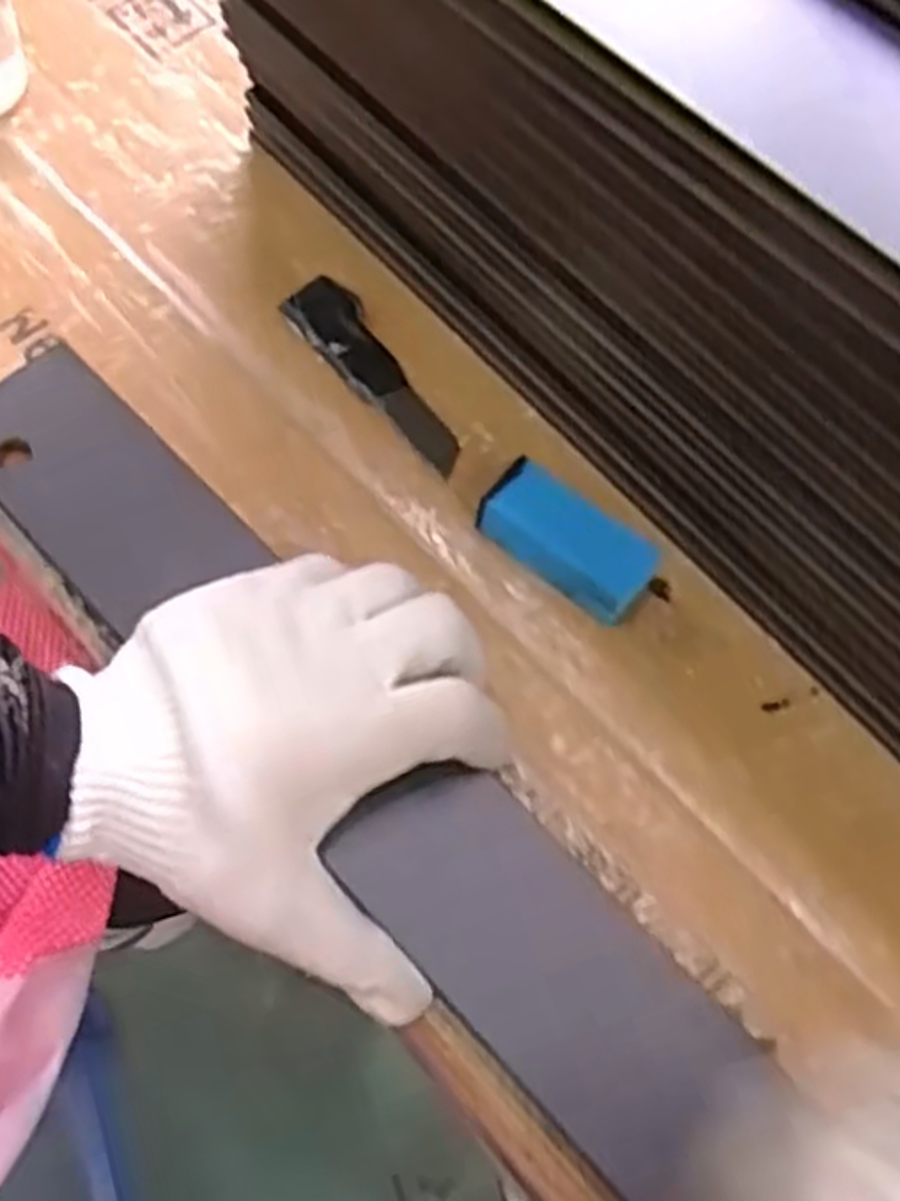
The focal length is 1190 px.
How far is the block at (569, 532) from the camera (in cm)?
43.7
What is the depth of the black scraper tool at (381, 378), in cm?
47.7
